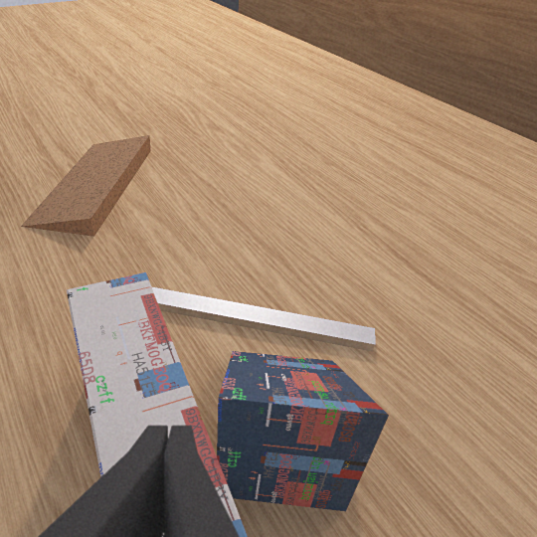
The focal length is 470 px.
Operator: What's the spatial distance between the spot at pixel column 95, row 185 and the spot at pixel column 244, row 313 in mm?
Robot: 169 mm.
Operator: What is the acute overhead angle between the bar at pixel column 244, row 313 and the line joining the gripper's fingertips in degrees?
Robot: 14°.
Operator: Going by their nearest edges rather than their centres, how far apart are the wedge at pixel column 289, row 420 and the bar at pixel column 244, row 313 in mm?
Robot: 12 mm.
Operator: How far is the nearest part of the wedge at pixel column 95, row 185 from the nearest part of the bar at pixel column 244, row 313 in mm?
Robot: 56 mm.
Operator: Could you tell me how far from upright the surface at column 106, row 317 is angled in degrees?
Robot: 90°.
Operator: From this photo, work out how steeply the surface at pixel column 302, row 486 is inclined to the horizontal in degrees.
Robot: 90°.
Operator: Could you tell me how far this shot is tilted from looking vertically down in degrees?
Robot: 50°.
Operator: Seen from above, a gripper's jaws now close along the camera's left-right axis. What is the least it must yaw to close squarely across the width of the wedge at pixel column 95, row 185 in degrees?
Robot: 2°.
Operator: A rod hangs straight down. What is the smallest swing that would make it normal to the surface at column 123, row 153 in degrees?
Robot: 15°.
